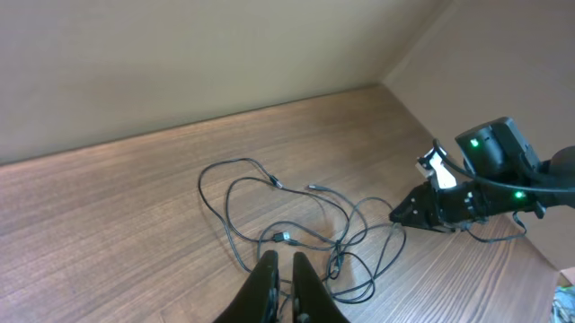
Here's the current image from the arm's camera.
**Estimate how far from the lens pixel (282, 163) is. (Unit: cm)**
About 62.5 cm from the camera.

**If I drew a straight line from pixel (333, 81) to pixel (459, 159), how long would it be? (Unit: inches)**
approx 19.9 in

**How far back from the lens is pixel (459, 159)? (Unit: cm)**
95.5 cm or so.

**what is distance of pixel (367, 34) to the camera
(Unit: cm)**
Depth: 72.5 cm.

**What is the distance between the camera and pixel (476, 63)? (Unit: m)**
About 0.859 m.

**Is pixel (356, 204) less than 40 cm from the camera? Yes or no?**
No

